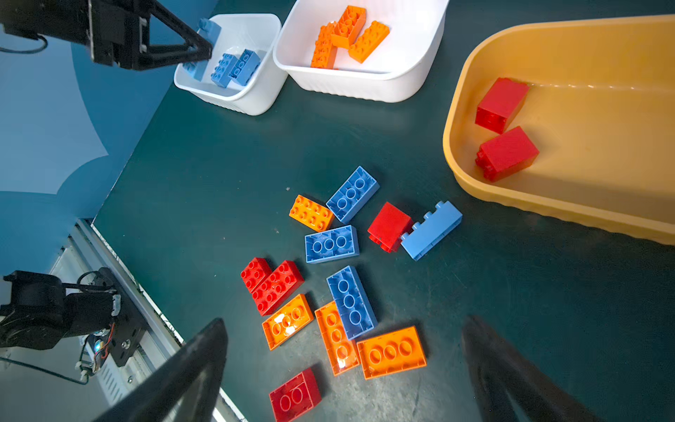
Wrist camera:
How big is the sideways gap from the hand to the yellow tub at pixel (x=474, y=190), and which way? In centimeters, please. Answer: 13.3 centimetres right, more or less.
After a 7 centimetres push forward along its pointing axis, is the end effector still shy of the yellow tub at pixel (x=474, y=190)? Answer: yep
